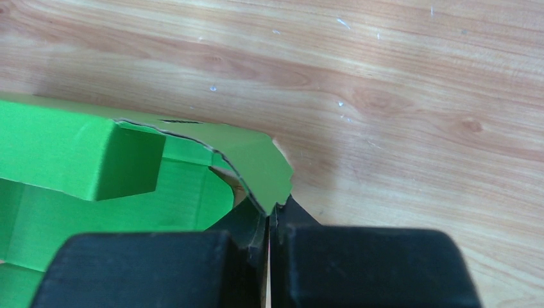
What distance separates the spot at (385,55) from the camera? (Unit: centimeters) 13.5 centimeters
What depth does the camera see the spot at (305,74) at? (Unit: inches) 5.6 inches
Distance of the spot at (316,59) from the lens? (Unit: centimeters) 14.1 centimeters
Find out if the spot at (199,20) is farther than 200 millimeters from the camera nope
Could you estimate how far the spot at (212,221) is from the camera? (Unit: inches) 6.2 inches
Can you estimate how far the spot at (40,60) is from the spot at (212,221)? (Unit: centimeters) 14.4 centimeters
